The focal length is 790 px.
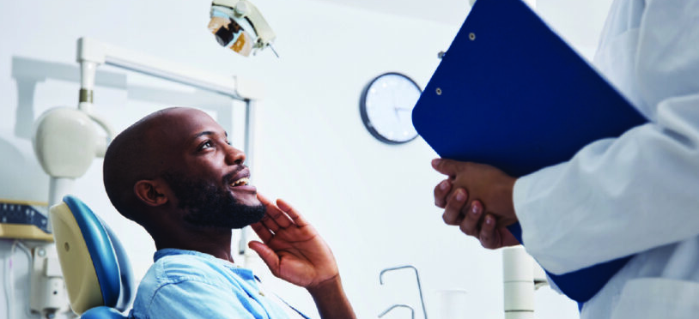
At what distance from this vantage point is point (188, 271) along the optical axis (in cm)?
119

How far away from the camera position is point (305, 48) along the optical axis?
317 centimetres

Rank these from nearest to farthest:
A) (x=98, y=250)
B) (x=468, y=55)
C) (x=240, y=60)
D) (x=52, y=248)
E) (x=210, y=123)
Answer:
(x=468, y=55), (x=98, y=250), (x=210, y=123), (x=52, y=248), (x=240, y=60)

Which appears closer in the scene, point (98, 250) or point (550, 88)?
point (550, 88)

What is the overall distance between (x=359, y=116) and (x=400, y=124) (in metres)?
0.19

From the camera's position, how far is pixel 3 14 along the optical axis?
253 centimetres

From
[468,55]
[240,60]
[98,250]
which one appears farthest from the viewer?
[240,60]

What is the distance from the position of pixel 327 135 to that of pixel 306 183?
0.23 m

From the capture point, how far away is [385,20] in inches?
134

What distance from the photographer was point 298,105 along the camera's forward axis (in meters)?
3.10

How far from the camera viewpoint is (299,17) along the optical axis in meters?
3.19

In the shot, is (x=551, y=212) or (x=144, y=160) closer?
(x=551, y=212)

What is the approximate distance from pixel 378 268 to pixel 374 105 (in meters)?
0.67

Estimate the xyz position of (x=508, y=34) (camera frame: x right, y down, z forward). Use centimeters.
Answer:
(16, -12, 79)

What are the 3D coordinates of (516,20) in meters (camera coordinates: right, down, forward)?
(0.16, -0.14, 0.77)

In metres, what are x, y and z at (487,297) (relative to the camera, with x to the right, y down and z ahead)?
(0.57, 0.58, 3.29)

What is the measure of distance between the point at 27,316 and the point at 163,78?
34.1 inches

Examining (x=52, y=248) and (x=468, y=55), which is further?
(x=52, y=248)

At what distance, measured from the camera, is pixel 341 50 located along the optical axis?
3256 millimetres

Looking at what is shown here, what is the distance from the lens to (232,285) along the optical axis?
1226 millimetres

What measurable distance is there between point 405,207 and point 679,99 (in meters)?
2.59

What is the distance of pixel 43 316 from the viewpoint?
2.38 meters

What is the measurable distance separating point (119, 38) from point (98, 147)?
482 millimetres
